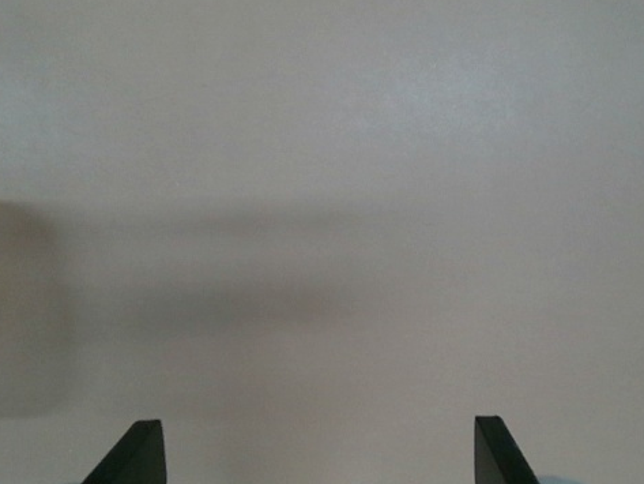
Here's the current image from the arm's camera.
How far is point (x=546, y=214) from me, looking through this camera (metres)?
Around 0.553 metres.
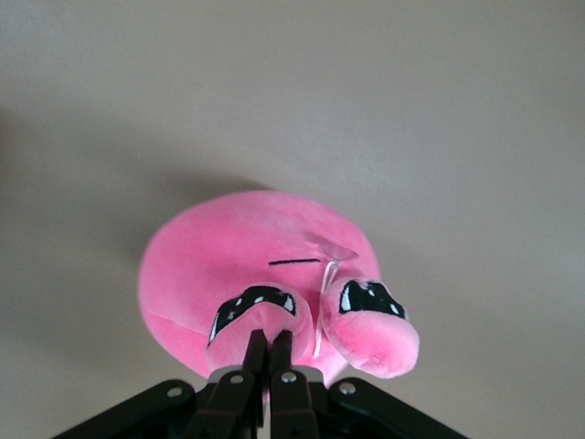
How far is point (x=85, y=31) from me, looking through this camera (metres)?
Around 0.386 metres.
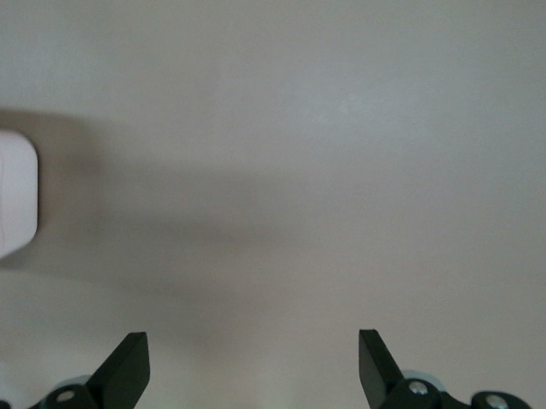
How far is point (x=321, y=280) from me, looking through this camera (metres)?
Around 0.605 metres.
